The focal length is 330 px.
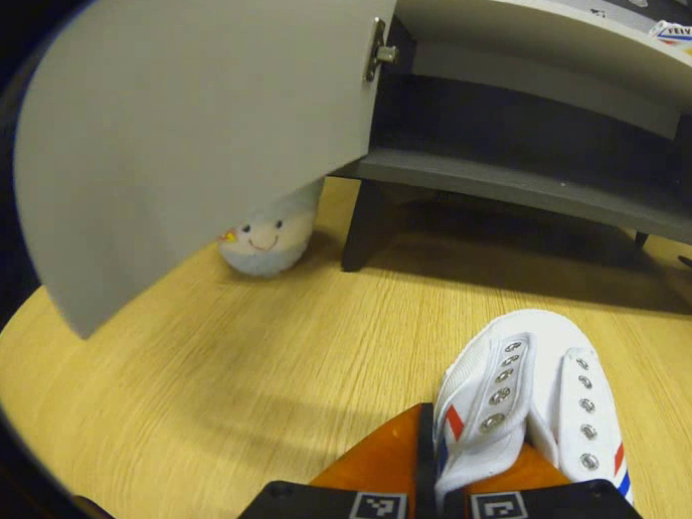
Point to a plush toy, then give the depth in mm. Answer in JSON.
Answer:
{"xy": [268, 236], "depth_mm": 302}

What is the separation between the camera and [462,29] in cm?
29.3

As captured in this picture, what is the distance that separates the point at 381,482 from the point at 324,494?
0.82 inches

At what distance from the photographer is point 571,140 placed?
15.23 inches

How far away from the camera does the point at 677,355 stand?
0.179 m

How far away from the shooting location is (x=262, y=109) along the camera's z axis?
4.98 inches

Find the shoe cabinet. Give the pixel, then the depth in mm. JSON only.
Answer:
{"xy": [561, 188], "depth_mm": 240}

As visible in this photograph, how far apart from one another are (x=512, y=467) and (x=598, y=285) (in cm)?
35.0

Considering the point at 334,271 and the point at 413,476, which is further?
the point at 334,271

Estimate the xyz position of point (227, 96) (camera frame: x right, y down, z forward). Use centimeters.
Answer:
(-5.0, -6.8, 10.3)

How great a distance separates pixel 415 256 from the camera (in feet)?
1.236

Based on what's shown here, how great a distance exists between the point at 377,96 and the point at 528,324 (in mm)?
282

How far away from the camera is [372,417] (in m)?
0.190

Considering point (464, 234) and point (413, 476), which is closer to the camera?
point (413, 476)

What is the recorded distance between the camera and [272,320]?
282 mm

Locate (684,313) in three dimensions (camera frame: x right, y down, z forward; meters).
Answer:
(0.418, 0.081, 0.230)

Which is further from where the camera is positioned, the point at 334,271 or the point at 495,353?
the point at 334,271

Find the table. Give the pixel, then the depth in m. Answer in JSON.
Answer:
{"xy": [219, 379], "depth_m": 0.220}

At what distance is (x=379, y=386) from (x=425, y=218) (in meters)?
0.331

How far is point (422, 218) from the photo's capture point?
0.476 meters
